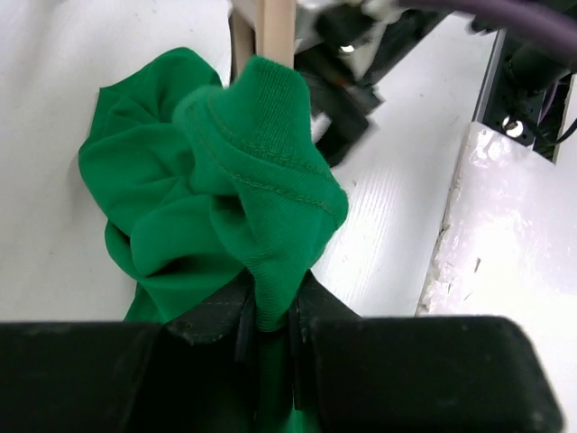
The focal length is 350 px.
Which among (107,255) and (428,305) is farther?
(428,305)

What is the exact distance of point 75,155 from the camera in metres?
0.343

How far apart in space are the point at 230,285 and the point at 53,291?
0.297 metres

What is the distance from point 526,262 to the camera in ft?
1.393

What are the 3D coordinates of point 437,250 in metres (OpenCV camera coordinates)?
(0.169, 0.033, 0.405)

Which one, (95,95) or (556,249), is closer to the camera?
(95,95)

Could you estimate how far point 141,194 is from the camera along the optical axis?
0.314 meters

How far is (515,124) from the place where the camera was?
1.480ft

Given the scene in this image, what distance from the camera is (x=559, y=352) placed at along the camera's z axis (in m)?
0.414

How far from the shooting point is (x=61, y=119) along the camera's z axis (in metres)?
0.346

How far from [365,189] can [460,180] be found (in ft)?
0.405

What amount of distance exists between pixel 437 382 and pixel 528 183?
0.509 m

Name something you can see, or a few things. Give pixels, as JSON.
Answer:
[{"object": "t-shirt", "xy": [207, 198]}, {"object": "hanger", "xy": [275, 27]}]

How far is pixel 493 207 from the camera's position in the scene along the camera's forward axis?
42.8cm

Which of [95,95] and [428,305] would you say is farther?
[428,305]

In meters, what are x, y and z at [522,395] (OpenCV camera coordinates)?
(0.020, 0.015, 0.029)

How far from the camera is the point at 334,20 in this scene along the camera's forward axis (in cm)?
13.8

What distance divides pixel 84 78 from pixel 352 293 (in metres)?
0.356
